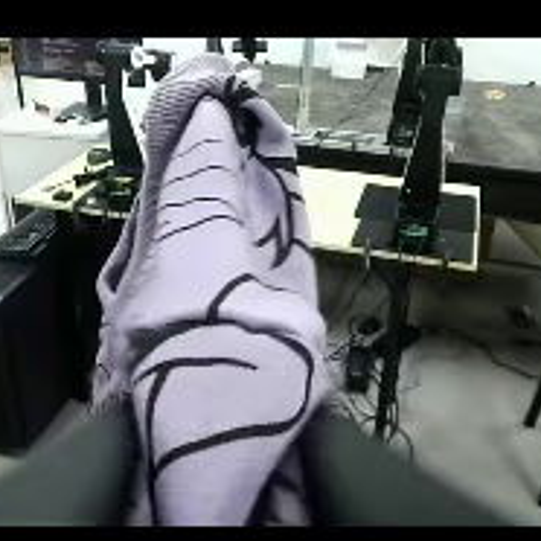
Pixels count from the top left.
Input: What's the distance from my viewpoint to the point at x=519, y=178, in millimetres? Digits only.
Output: 2357
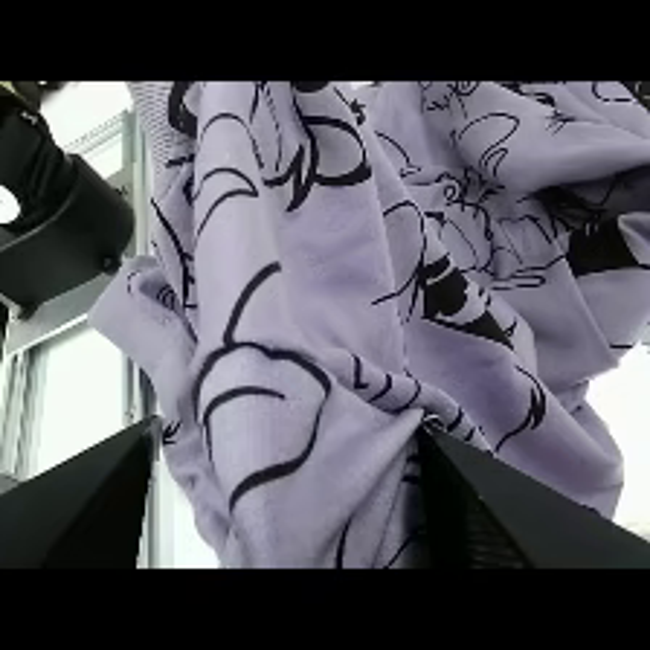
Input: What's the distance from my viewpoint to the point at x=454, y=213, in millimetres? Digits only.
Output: 461
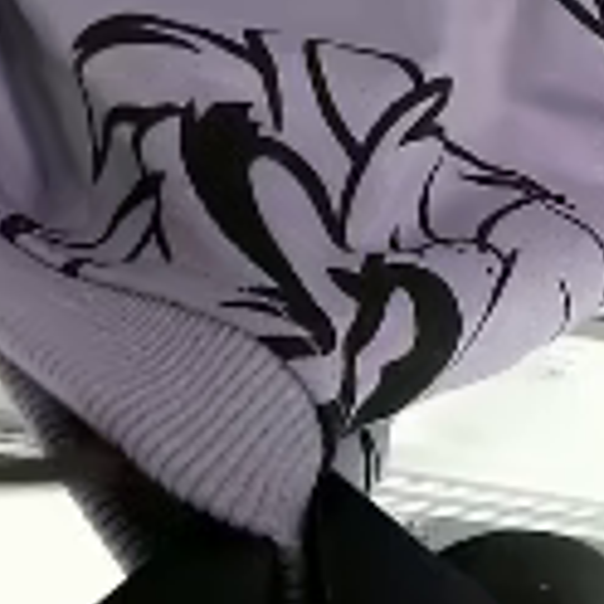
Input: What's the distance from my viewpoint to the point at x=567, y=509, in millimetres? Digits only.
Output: 452
